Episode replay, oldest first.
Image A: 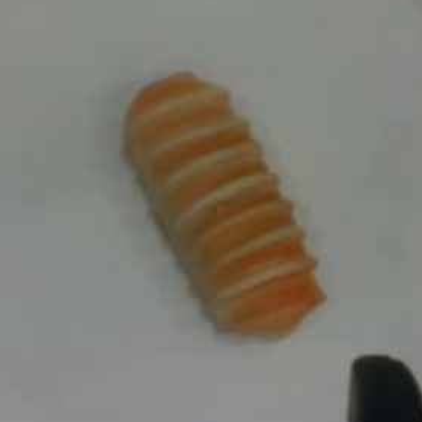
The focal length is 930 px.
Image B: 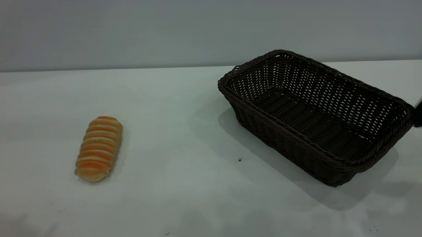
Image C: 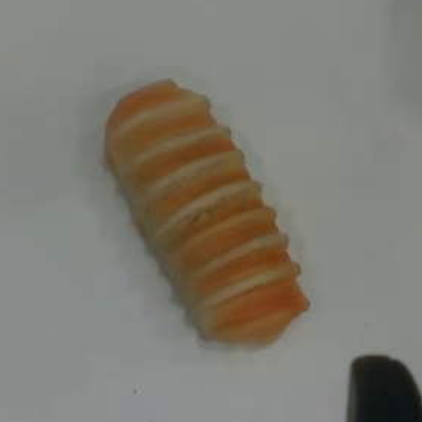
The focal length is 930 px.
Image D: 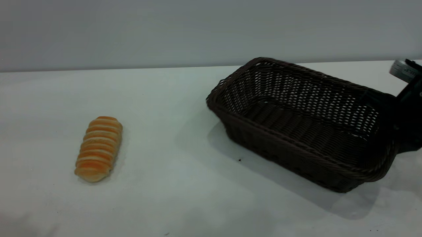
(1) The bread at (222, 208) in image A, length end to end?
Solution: 14.7 cm.
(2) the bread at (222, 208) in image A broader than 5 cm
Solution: Yep.
